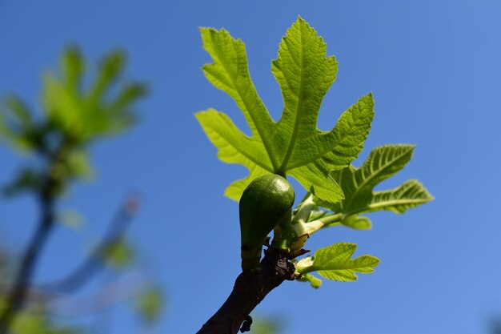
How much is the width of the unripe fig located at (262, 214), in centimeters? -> Approx. 1.5 cm
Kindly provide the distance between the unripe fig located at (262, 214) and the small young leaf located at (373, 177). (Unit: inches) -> Approx. 2.6 in
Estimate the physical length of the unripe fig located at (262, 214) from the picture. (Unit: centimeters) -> Approx. 2.9 cm
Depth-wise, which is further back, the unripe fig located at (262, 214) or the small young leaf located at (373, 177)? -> The small young leaf
